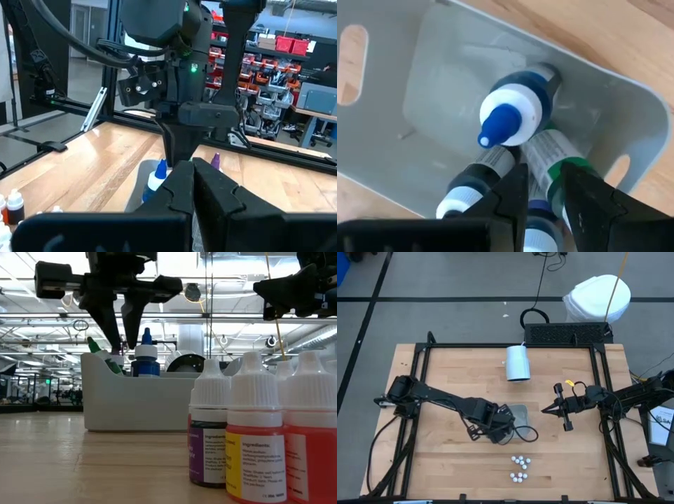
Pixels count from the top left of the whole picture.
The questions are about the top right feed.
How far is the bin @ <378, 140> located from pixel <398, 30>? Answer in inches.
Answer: 3.6
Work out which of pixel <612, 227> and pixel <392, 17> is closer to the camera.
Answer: pixel <612, 227>
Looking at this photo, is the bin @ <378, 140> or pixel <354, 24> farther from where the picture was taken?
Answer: bin @ <378, 140>
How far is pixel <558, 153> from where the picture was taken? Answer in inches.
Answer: 4.9
